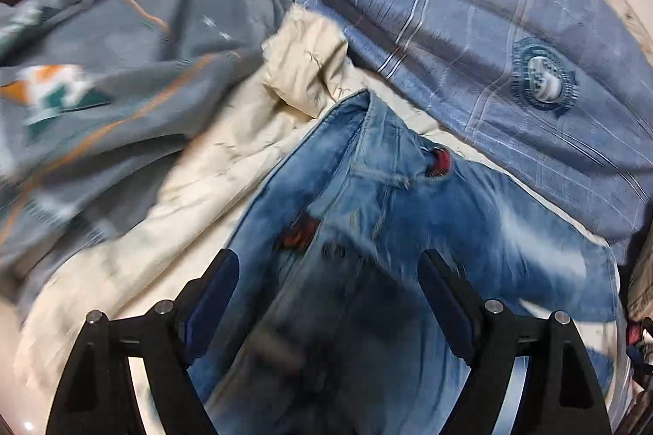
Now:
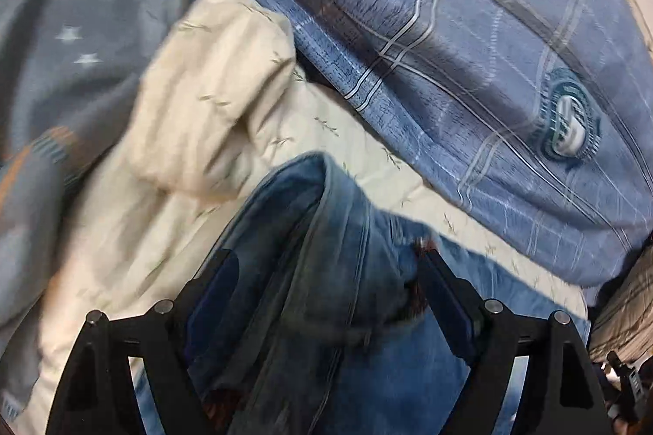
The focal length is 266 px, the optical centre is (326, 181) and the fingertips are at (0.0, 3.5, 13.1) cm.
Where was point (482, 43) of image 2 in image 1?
[460, 28]
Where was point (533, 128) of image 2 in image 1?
[510, 80]
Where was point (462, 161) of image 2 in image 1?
[465, 112]
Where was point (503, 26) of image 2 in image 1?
[476, 16]
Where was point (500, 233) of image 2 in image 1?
[506, 166]
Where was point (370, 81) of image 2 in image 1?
[393, 61]
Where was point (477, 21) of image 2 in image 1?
[456, 16]
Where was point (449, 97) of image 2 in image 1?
[445, 66]
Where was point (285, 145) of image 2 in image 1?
[345, 92]
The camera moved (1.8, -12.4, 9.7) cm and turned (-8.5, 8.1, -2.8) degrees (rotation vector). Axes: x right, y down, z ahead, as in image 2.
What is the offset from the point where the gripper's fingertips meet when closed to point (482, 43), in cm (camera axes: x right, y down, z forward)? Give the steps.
Same point in image 1: (460, 28)
Lens distortion: too large to triangulate
Depth by eye ~ 18.5 cm
Right of the camera ~ 14.0 cm
Down from the camera ~ -12.4 cm
From the fingertips = (right, down, depth) - fingertips = (14.0, -12.4, 18.5) - (0.0, 3.5, 13.1) = (14.0, -15.9, 5.4) cm
Would the fingertips close on that exact spot? no
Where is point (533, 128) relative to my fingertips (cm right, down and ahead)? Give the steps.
Same point in image 1: (510, 80)
Lens distortion: too large to triangulate
Depth by eye ~ 21.3 cm
Right of the camera ~ 21.7 cm
Down from the camera ~ -5.5 cm
From the fingertips = (right, down, depth) - fingertips = (21.7, -5.5, 21.3) - (0.0, 3.5, 13.1) = (21.7, -9.0, 8.2) cm
Would the fingertips close on that exact spot? no
